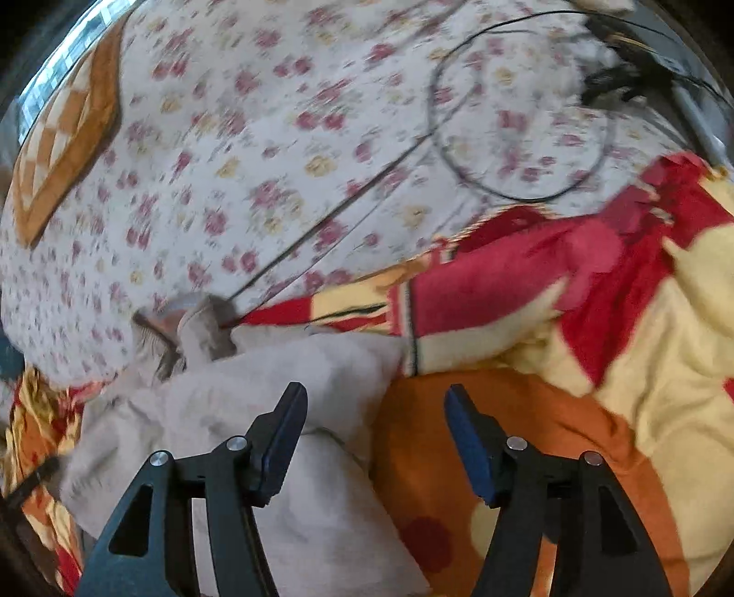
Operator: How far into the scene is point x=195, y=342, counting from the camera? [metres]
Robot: 0.229 metres.
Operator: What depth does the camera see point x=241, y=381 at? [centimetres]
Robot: 16.8 centimetres.
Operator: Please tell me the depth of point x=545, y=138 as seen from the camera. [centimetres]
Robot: 21.6 centimetres.
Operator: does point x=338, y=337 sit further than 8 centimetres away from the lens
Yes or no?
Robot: Yes.
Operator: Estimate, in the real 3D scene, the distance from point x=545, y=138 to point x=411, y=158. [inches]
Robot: 6.1 inches.
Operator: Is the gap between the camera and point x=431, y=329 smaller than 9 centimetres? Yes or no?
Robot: No.
